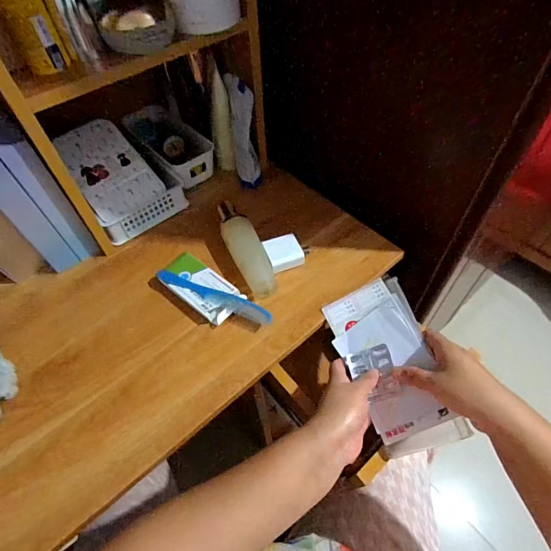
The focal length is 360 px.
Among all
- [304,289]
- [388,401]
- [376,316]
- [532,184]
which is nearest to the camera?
[388,401]

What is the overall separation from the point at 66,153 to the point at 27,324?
262mm

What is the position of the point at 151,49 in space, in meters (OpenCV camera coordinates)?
(-0.150, -0.273, 0.434)

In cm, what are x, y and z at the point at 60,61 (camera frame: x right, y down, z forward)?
(-24.3, -24.1, 40.5)

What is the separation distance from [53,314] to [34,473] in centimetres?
21.3

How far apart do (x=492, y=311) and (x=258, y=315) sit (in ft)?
3.756

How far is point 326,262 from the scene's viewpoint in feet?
1.773

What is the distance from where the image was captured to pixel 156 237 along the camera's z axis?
58.5 cm

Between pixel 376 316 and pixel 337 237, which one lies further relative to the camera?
pixel 337 237

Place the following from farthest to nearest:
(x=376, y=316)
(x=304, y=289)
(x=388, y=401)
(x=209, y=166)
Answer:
(x=209, y=166) > (x=304, y=289) > (x=376, y=316) > (x=388, y=401)

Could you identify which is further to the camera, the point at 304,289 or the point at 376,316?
the point at 304,289

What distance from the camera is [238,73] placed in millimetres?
519

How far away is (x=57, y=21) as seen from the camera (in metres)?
0.390

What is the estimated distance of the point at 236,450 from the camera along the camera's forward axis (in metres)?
0.531

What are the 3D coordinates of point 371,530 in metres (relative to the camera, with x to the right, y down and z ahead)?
(0.129, 0.344, 0.485)

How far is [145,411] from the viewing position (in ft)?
1.413

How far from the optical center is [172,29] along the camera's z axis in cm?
43.3

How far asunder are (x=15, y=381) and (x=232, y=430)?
0.962 ft

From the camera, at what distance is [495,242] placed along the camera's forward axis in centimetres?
126.5

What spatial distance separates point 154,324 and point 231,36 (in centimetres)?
40.8

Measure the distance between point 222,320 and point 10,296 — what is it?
337 mm

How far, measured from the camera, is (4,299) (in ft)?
1.779

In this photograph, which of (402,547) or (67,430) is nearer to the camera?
(67,430)
